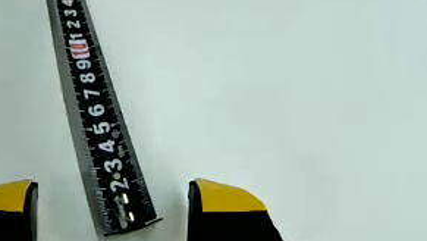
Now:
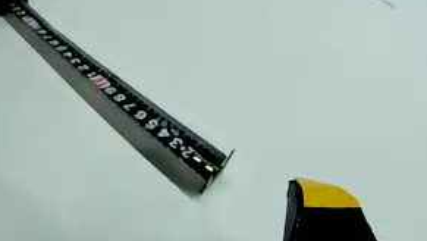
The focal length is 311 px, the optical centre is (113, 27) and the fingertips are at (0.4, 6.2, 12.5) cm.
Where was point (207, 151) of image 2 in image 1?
[139, 197]
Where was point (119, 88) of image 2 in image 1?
[95, 66]
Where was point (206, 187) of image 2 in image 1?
[115, 237]
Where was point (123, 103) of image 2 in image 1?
[87, 87]
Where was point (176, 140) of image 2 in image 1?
[116, 162]
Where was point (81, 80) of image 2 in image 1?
[61, 40]
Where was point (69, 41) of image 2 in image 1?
out of view
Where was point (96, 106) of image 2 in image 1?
[63, 80]
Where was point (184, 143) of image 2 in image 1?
[122, 170]
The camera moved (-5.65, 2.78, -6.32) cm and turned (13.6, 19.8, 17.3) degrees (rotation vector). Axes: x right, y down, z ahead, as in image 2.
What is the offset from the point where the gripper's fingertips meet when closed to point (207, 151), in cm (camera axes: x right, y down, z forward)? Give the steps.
Match in image 1: (139, 197)
Lens distortion: noticeable, but triangulation still works here
Corrected for the turn = (139, 197) rotated by (-13.6, -19.8, -17.3) degrees = (98, 307)
Parallax in y = 307 - 151 = 156 px
Pixels from centre = 307 - 27 = 280 px
Depth = (focal length * move down - pixels from centre * move ahead) / parallax = (311 * 2.78 - 280 * (-6.32)) / 156 = (864.58 - (-1769.6)) / 156 = 2634.18 / 156 = 16.9 cm
Right of the camera ≈ 5.6 cm
Down from the camera ≈ 7.4 cm
From the fingertips = (right, down, depth) - fingertips = (5.6, 7.4, 16.9) - (0.4, 6.2, 12.5) = (5.2, 1.2, 4.4) cm
Between the fingers? no
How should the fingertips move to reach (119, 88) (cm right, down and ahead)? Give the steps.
Match in image 1: (95, 66)
Lens distortion: small
Corrected for the turn = (95, 66) rotated by (-13.6, -19.8, -17.3) degrees = (4, 173)
Parallax in x = 4 - 119 = -115 px
Pixels from centre = 4 - 113 = -109 px
Depth = (focal length * move right - pixels from centre * move ahead) / parallax = (311 * (-5.65) - (-109) * (-6.32)) / (-115) = (-1757.15 - 688.88) / (-115) = -2446.03 / (-115) = 21.3 cm
Right of the camera = (x - centre x) * depth / focal length = (119 - 113) * 21.3 / 311 = 0.4 cm
Down from the camera = (y - centre y) * depth / focal length = (88 - 27) * 21.3 / 311 = 4.2 cm
From the fingertips = (right, down, depth) - fingertips = (0.4, 4.2, 21.3) - (0.4, 6.2, 12.5) = (0.0, -2.0, 8.8) cm
Between the fingers? no
